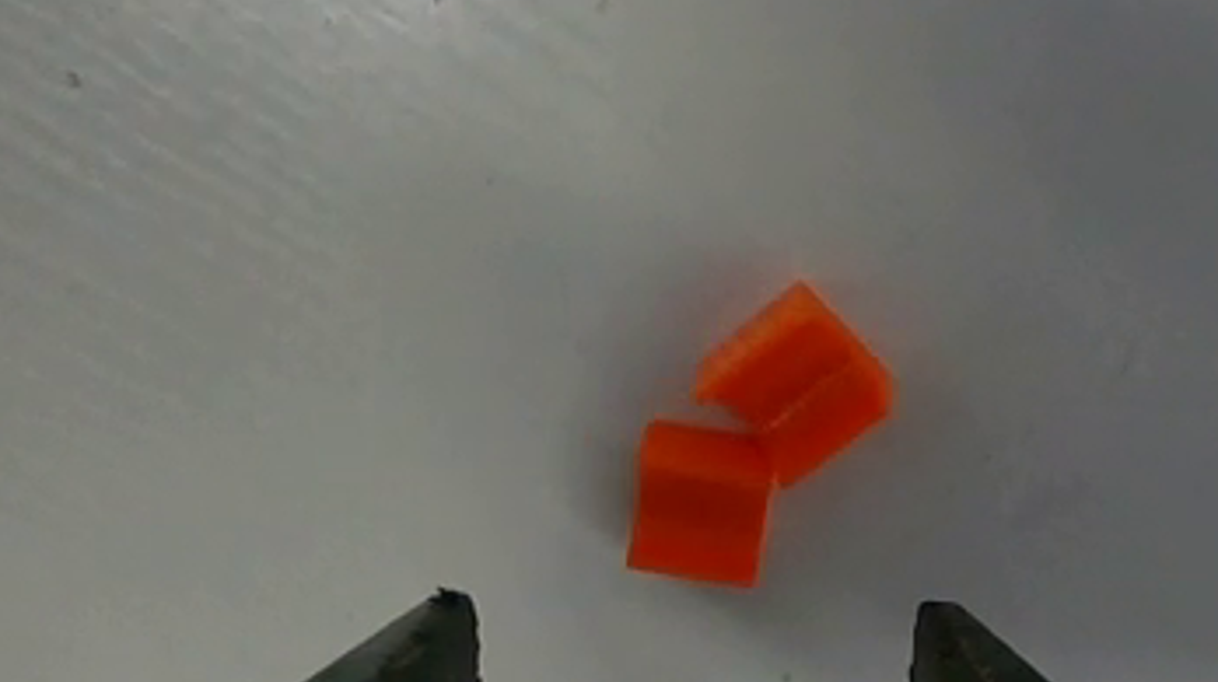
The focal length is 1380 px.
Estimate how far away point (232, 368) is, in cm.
16.5
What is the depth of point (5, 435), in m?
0.172
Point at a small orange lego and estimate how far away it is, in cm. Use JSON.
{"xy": [792, 372], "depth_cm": 15.5}
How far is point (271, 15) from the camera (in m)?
0.142
